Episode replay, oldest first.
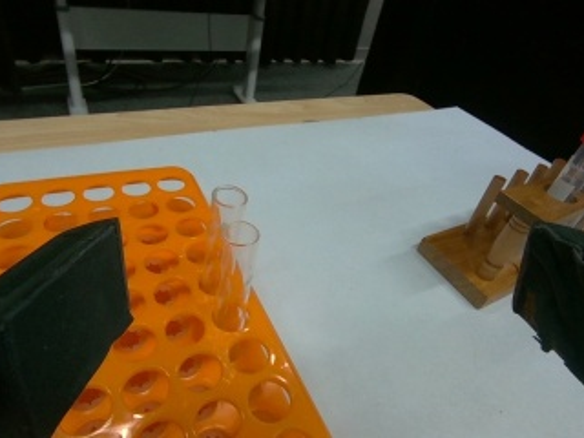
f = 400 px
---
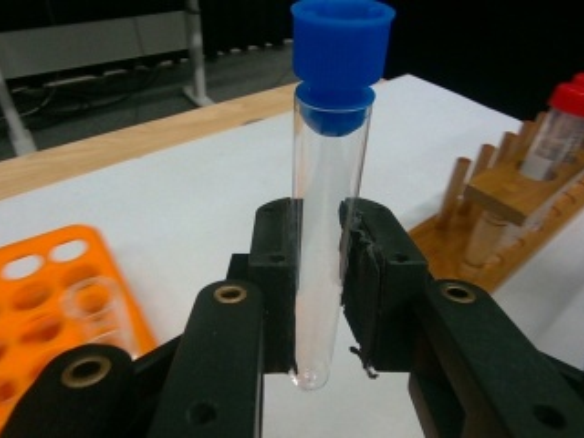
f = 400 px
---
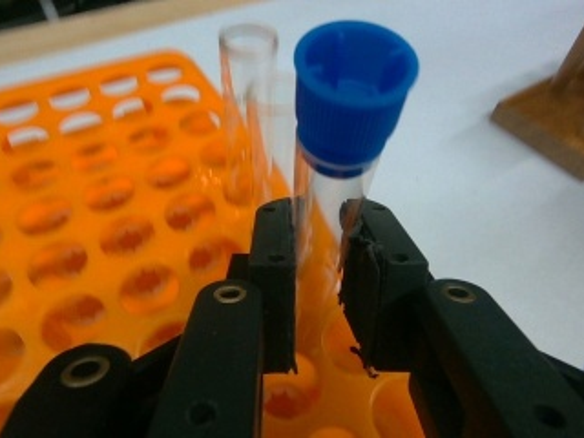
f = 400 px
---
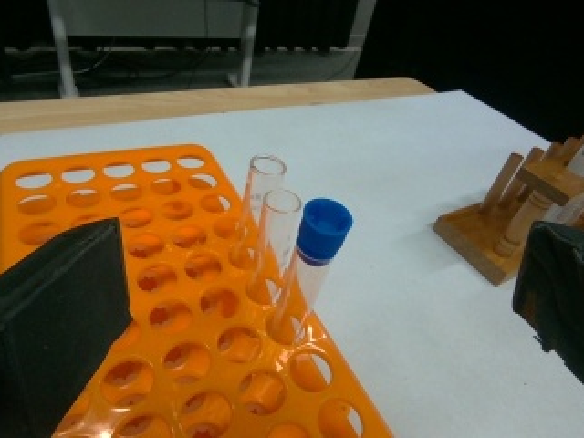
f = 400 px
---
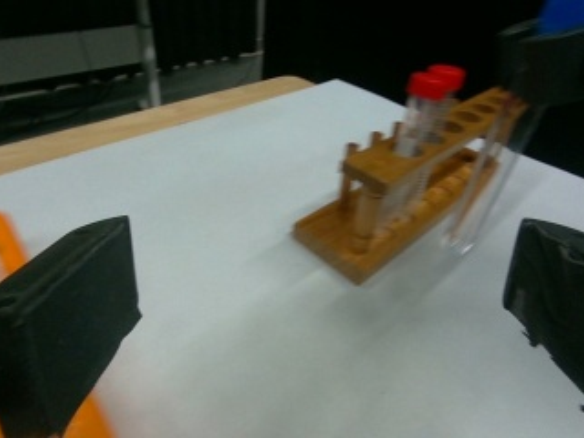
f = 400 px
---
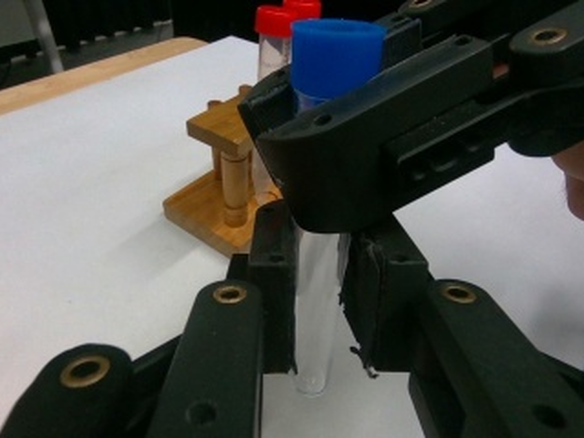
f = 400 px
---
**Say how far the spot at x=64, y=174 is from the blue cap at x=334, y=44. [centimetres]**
30.0cm.

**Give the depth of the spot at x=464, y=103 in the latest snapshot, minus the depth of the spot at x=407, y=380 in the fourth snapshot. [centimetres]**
-15.4cm.

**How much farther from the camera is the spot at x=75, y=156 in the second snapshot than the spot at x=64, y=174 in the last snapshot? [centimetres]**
9.3cm.

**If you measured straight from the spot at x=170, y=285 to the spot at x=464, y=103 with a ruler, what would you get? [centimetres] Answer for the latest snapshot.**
19.7cm.

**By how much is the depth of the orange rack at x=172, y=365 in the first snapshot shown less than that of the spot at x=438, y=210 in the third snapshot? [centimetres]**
4.4cm.

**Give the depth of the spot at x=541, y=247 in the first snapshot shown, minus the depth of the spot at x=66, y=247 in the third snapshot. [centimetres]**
-4.9cm.

